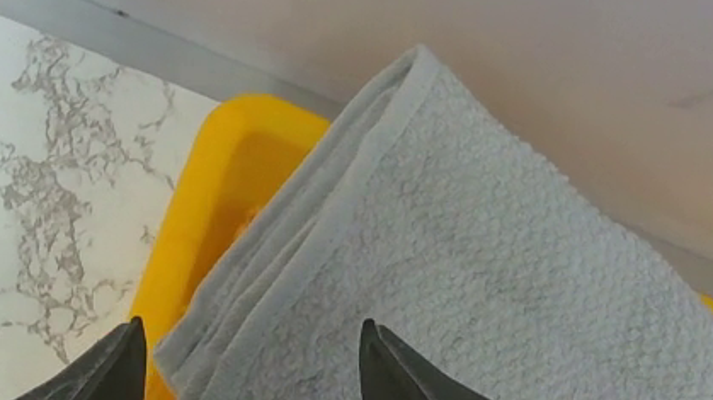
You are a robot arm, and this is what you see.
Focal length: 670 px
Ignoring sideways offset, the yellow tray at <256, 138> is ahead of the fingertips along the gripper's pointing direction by 67 millimetres.
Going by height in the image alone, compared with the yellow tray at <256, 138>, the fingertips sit lower.
